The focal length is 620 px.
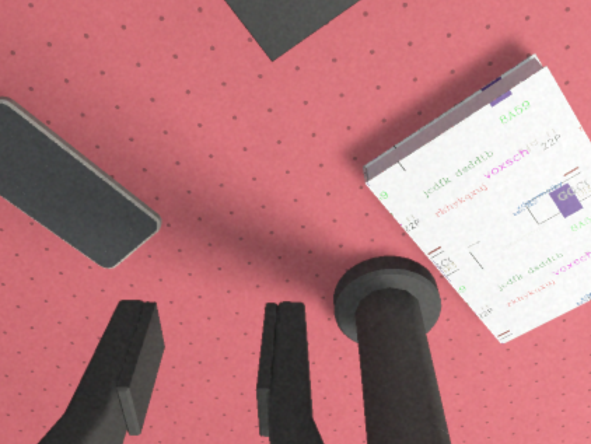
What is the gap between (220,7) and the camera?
393 millimetres

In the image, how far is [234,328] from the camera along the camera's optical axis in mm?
552

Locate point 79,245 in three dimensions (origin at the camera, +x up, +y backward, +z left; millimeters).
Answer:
(-19, -491, 169)

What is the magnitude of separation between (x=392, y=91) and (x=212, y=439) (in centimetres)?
41.0

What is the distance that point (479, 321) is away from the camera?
54.6cm

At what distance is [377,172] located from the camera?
44.1 cm

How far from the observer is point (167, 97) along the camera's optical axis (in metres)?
0.43

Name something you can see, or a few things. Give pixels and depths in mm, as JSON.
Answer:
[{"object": "book", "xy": [513, 203], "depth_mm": 446}, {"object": "phone", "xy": [53, 184], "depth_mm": 459}]

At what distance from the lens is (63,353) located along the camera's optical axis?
0.57 m

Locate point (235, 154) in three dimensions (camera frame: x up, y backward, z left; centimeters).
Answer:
(4.9, -45.3, 4.3)

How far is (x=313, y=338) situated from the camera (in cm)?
55.9

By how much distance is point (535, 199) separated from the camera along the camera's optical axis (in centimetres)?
44.4
